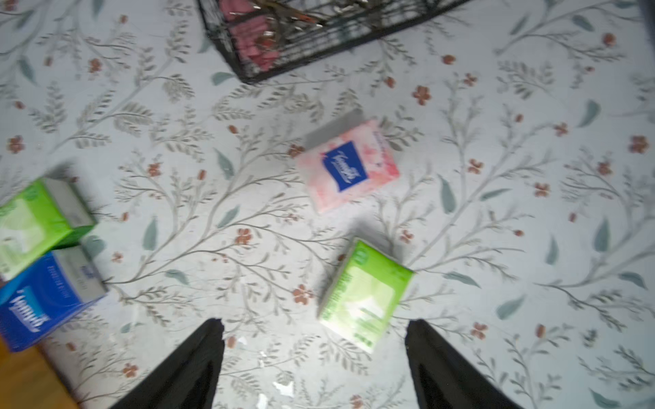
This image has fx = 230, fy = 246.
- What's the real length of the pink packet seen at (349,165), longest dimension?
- 7.9 cm
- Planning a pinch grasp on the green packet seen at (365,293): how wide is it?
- 5.6 cm
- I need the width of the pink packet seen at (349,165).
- 5.3 cm
